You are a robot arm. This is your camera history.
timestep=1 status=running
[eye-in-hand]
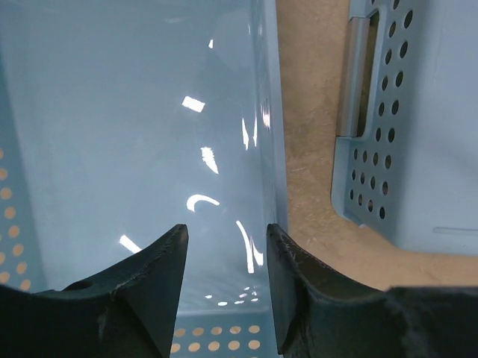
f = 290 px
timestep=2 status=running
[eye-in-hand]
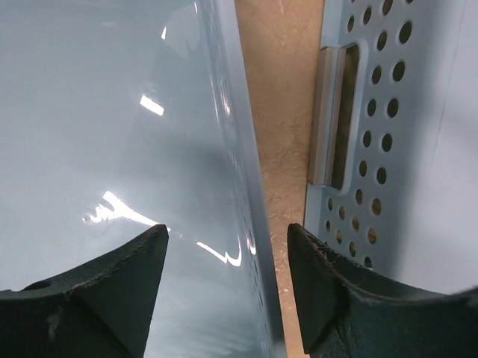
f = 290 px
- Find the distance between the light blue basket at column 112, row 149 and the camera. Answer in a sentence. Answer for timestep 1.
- I'd say 23.0cm.
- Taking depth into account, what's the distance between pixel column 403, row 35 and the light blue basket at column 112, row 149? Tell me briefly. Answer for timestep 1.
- Roughly 20.9cm in a straight line.
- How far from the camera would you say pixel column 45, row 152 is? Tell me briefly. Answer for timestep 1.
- Looks like 23.3cm.
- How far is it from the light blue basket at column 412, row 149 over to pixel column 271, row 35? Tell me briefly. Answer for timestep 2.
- About 10.5cm apart.
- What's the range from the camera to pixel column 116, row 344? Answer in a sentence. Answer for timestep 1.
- It's 6.2cm away.
